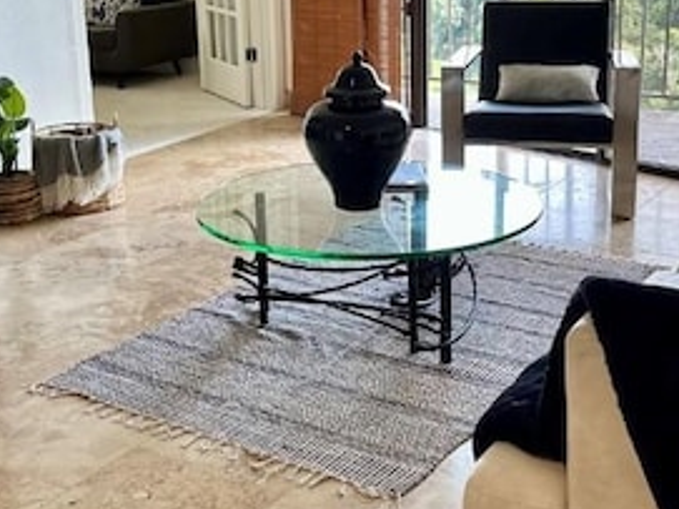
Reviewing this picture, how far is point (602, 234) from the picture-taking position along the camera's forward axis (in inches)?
160

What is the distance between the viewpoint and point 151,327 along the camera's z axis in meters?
3.33

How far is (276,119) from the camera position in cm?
612

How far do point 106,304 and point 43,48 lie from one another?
1.79 m

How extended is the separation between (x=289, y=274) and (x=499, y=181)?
32.4 inches

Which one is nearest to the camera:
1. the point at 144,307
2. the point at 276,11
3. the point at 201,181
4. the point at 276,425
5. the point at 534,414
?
the point at 534,414

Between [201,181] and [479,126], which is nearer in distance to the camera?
[479,126]

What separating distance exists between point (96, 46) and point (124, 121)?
1102 millimetres

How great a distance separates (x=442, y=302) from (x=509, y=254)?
2.85 feet

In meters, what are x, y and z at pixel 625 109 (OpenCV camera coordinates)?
(1.10, -0.56, 4.08)

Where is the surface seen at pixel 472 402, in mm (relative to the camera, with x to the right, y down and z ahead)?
(341, 375, 2780)

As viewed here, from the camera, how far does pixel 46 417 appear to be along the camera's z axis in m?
2.81

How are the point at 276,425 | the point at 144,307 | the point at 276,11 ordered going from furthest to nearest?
the point at 276,11 → the point at 144,307 → the point at 276,425

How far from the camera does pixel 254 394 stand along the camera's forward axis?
113 inches

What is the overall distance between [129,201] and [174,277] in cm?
103

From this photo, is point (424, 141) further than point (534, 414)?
Yes

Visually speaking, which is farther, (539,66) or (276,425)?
(539,66)

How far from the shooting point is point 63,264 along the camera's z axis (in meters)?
3.93

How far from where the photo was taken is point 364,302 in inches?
134

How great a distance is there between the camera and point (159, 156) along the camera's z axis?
5418 mm

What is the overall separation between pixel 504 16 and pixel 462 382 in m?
2.24

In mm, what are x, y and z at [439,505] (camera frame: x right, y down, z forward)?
(218, 539, 2373)

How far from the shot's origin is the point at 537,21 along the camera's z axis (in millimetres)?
4580
